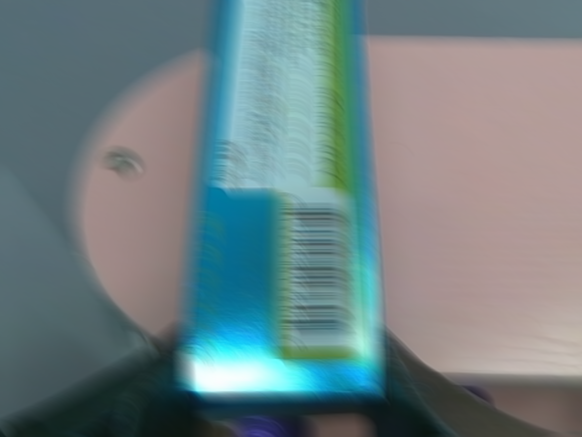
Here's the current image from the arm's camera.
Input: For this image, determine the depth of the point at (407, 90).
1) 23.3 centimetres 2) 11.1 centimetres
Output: 1
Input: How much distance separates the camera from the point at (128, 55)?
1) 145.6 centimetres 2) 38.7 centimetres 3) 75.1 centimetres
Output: 2
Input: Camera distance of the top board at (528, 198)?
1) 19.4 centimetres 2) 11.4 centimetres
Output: 1
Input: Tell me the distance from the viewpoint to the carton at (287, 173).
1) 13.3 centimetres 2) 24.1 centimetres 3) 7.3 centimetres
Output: 1
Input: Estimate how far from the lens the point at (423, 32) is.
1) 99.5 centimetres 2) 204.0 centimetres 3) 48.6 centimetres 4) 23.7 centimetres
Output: 3
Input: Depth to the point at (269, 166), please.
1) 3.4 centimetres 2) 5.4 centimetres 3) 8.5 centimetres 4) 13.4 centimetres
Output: 4
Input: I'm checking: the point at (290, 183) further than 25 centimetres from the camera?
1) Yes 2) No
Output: 2
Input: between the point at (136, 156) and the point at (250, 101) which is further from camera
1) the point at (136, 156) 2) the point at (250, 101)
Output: 1
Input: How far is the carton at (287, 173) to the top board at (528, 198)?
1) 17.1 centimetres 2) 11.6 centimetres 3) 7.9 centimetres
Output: 2
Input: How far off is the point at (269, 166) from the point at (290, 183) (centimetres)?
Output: 0.8 centimetres
